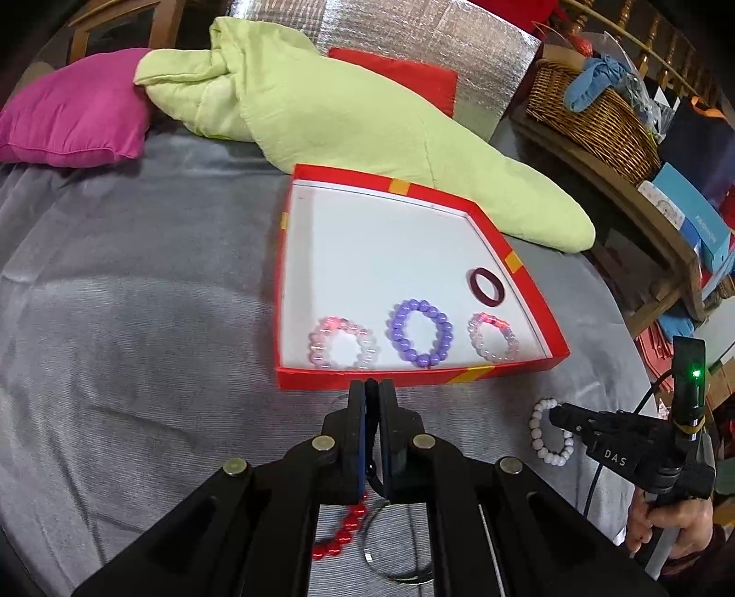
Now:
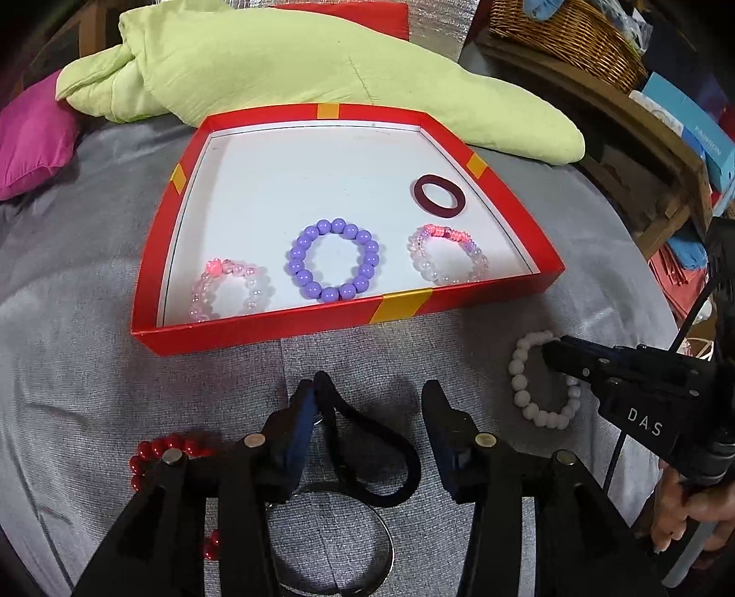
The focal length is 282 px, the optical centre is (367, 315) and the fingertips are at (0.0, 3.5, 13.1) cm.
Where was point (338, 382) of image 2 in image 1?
[426, 422]
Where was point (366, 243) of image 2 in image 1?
[443, 323]
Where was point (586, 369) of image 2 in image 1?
[579, 426]
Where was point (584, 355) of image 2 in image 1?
[578, 416]
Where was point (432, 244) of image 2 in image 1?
[483, 328]
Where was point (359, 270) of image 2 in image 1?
[439, 344]
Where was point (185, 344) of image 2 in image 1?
[314, 385]
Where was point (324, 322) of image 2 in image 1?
[418, 380]
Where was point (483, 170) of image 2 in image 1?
[518, 268]
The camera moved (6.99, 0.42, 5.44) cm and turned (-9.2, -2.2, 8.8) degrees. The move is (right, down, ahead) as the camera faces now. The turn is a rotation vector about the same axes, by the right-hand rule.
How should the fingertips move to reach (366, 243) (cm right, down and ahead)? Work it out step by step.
Match in image 1: (443, 323)
Lens distortion: small
Without the rotation = (443, 323) rotated by (9.2, 2.2, -8.8) degrees = (453, 265)
Shift in x = 453 - 366 = 87 px
Pixels from centre = 453 - 367 = 86 px
Depth = (focal length * move right - pixels from centre * move ahead) / shift = (282 * 6.99 - 86 * 5.44) / 87 = (1971.18 - 467.84) / 87 = 1503.34 / 87 = 17.3 cm
Right of the camera = (x - centre x) * depth / focal length = (366 - 367) * 17.3 / 282 = -0.1 cm
Down from the camera = (y - centre y) * depth / focal length = (243 - 315) * 17.3 / 282 = -4.4 cm
From the fingertips = (right, down, depth) - fingertips = (-0.1, -4.4, 17.3) - (0.0, 3.5, 13.1) = (-0.1, -7.9, 4.2) cm
Between the fingers? no
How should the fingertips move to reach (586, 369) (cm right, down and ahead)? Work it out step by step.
Match in image 1: (579, 426)
Lens distortion: too large to triangulate
Depth by eye ≈ 12.3 cm
Right of the camera ≈ 12.5 cm
Down from the camera ≈ 3.1 cm
From the fingertips = (right, down, depth) - fingertips = (12.5, 3.1, 12.3) - (0.0, 3.5, 13.1) = (12.5, -0.4, -0.8) cm
Between the fingers? no
